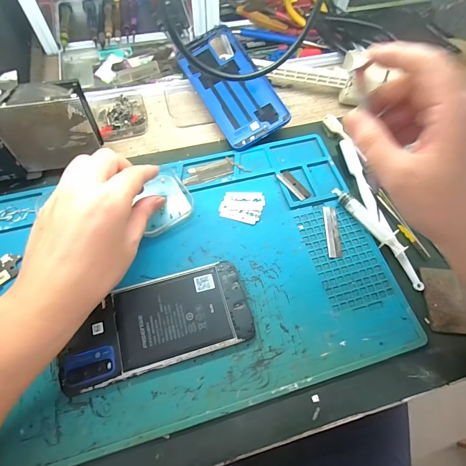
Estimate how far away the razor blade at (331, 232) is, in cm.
31.3
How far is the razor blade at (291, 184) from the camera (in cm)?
33.3
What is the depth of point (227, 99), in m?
0.37
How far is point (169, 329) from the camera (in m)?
0.26
